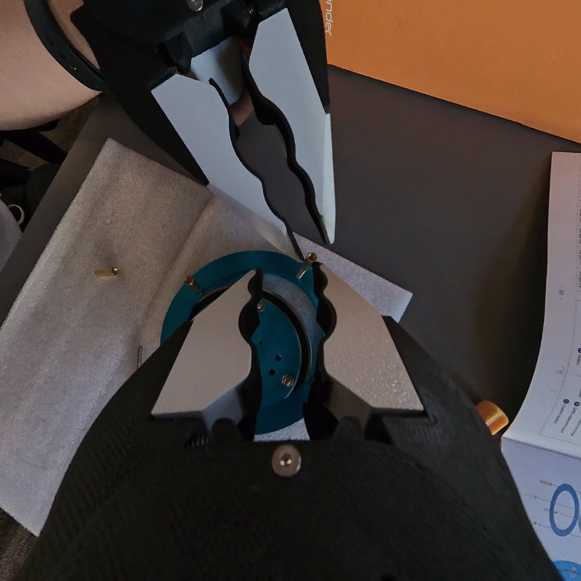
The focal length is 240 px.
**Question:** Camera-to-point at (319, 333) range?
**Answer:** 6.5 inches.

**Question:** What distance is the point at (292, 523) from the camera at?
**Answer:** 1.7 inches.

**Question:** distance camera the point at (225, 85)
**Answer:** 5.0 inches.

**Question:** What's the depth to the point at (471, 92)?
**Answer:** 6.7 inches.

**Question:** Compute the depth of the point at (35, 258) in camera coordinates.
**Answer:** 8.4 inches.

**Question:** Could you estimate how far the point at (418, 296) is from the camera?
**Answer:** 7.0 inches.

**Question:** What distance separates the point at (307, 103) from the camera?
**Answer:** 4.4 inches.

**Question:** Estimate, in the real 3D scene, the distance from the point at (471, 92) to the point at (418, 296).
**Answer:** 5.8 inches.

